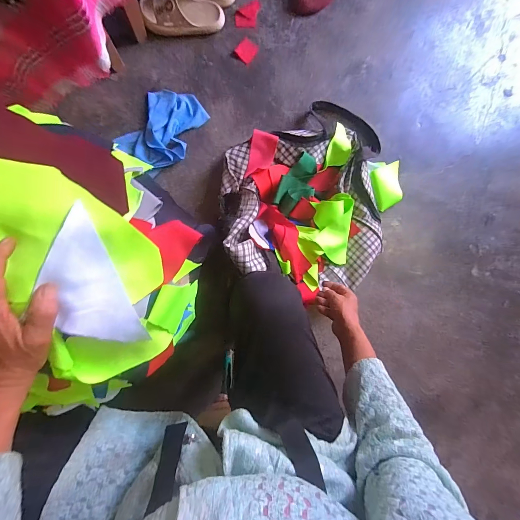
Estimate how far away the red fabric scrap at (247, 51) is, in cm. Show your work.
Opposite edges: (252, 41), (239, 60)
True span ≈ 6.3 cm
Span in pixels = √((252 - 239)² + (60 - 41)²) = 23 px
Focal length ≈ 300 px
Depth = focal length × true span / span in pixels = 300 × 6.3 / 23 = 82.2 cm
